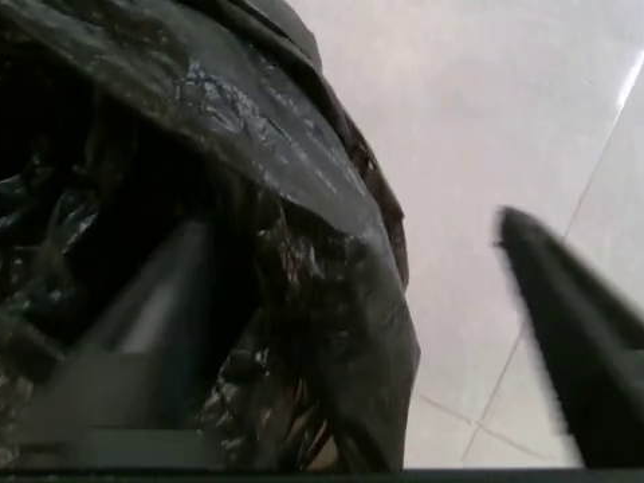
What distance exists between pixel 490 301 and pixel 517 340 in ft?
0.127

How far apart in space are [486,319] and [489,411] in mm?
75

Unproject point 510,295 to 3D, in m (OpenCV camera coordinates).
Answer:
(0.156, 0.045, 0.355)

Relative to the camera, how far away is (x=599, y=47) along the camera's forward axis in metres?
0.345

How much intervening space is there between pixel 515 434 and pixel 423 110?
279mm

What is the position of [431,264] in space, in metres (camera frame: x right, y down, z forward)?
(0.092, 0.020, 0.364)

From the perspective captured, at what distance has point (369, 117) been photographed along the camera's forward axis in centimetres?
37.6

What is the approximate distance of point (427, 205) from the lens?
1.200 ft

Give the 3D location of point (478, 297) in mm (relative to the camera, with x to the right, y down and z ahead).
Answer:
(130, 46, 357)

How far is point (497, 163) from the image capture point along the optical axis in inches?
14.05

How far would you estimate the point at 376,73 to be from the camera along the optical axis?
37.6 centimetres

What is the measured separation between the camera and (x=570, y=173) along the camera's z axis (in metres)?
0.347

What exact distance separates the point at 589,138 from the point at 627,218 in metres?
0.070

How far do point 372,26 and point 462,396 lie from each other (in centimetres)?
32.6

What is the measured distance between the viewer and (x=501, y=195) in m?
0.356

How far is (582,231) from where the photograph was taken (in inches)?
13.58

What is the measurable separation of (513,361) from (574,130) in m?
0.196

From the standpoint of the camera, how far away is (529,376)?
350mm
